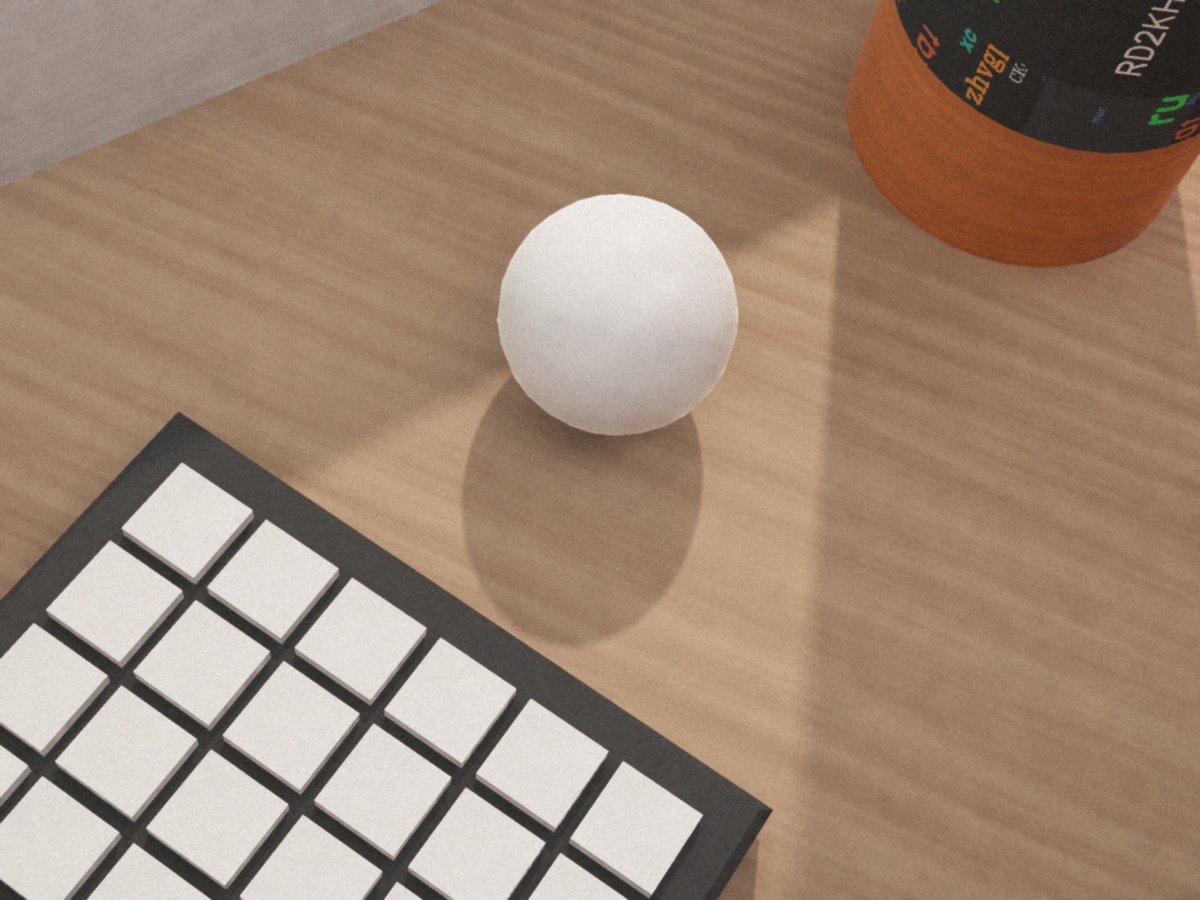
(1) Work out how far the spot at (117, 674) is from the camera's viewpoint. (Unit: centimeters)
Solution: 28.3
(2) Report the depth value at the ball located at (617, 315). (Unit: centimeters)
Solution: 29.4
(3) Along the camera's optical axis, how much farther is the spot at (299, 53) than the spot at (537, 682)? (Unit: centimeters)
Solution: 7.3
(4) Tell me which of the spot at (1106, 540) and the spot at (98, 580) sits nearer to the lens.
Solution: spot at (98, 580)
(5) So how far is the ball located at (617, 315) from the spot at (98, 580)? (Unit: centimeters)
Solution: 10.1
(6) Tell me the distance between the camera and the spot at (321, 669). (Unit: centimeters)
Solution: 28.6
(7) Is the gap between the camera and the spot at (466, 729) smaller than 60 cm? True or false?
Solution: True
